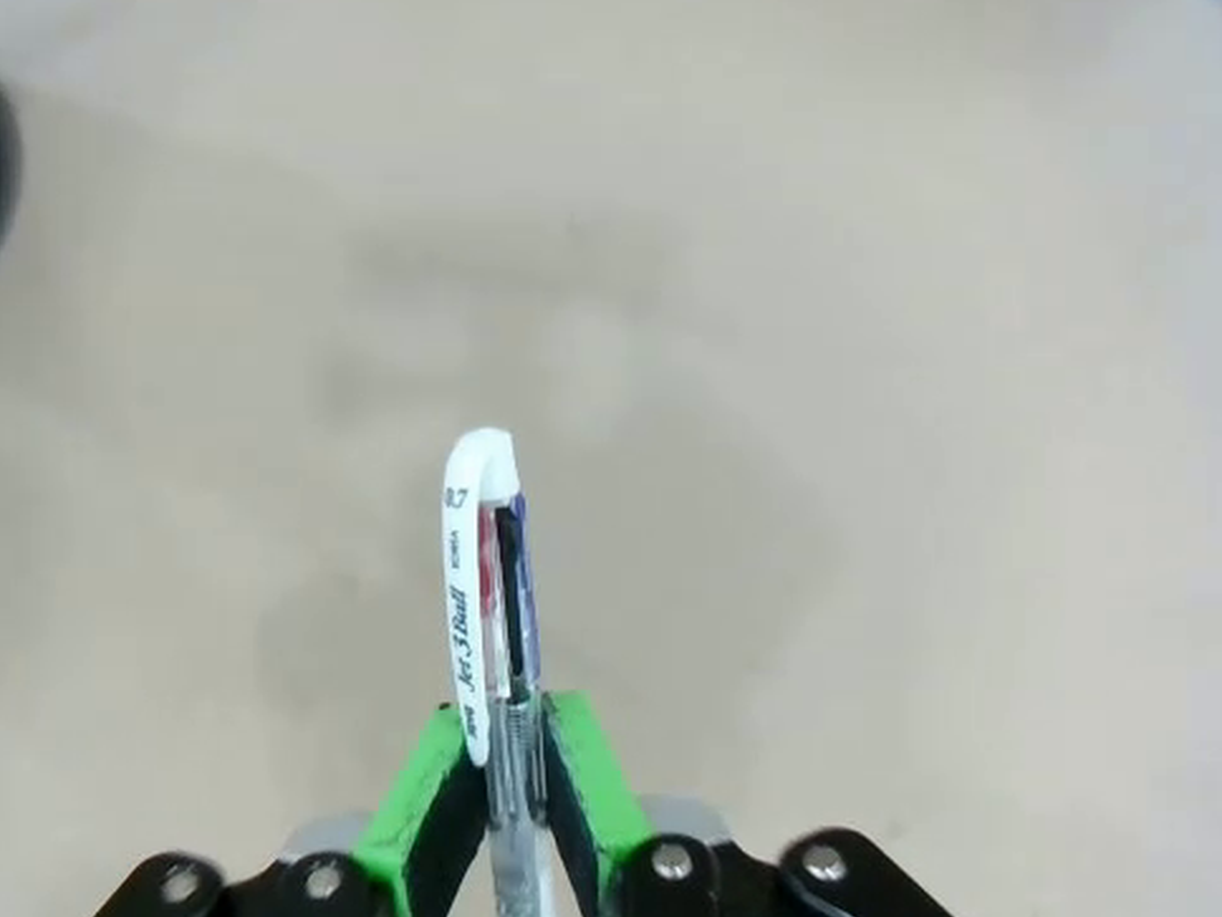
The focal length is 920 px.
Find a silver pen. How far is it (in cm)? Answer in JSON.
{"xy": [486, 567], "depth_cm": 13.0}
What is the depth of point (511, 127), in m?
0.212
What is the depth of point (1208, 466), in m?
0.231
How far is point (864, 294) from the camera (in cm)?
22.1
